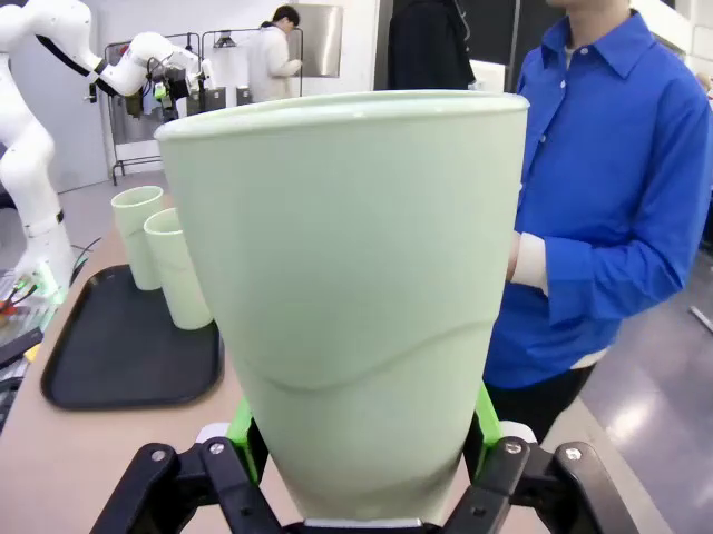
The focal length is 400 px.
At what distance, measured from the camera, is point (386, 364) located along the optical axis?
0.248ft

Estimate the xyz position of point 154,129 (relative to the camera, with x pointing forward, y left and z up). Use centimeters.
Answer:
(361.0, 214.2, 153.5)

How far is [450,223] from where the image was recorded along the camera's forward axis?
0.063 meters

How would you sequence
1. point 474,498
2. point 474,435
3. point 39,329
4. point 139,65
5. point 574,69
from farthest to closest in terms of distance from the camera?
point 139,65 > point 39,329 > point 574,69 > point 474,435 > point 474,498

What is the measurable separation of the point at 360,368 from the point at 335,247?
0.086 ft

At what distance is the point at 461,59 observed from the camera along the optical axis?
2001 mm

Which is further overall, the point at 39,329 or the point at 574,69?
the point at 39,329

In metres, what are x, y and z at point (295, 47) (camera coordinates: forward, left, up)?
(3.615, 0.669, 2.346)

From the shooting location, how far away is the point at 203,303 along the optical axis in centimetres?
52.5

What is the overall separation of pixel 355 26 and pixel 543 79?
3.985 meters

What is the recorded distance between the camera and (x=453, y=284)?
7.0 cm

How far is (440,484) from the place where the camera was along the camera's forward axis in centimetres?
11.5

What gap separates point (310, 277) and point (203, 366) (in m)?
0.464

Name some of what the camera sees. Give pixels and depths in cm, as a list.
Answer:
- cup (357, 277): 6.4 cm

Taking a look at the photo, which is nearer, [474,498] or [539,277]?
[474,498]

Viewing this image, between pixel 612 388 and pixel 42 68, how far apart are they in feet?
17.326

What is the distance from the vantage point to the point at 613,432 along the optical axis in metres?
1.424

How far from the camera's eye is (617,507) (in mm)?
66
